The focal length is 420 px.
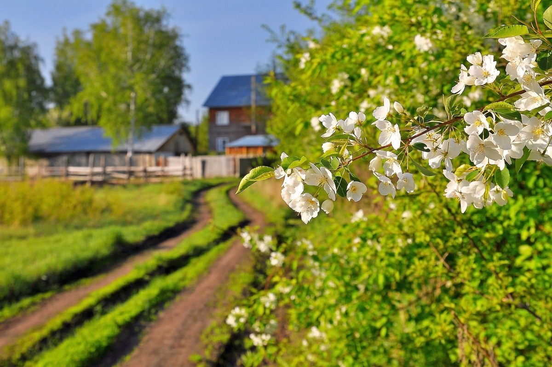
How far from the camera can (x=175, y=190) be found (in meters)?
18.8

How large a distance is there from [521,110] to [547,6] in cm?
210

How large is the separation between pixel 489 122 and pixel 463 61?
6.95 feet

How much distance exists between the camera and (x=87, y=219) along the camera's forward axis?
39.6 feet

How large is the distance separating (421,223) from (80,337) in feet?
16.3

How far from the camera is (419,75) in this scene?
305cm

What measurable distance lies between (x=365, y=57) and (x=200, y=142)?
47.6 meters

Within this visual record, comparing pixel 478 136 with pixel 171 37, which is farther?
pixel 171 37

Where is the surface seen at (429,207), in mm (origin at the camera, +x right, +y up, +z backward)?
(1086, -172, -2939)

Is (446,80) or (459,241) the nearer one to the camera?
(459,241)

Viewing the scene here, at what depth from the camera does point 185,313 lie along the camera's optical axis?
650 cm

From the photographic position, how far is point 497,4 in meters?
2.93

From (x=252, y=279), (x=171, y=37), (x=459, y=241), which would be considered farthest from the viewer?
(x=171, y=37)

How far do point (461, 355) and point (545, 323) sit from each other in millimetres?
508

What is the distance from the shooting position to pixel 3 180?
1706 cm

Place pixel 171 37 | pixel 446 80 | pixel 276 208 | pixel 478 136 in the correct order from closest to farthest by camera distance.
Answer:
pixel 478 136 < pixel 446 80 < pixel 276 208 < pixel 171 37

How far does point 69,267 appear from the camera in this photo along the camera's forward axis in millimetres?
8227

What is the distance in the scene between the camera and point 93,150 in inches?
1163

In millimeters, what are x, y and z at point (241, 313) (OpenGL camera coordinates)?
(-285, -1067, -3414)

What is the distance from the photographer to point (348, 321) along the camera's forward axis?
328 centimetres

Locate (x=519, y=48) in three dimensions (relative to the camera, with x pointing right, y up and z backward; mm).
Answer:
(574, 319, -982)

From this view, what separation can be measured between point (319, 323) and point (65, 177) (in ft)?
70.1

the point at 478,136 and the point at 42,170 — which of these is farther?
the point at 42,170
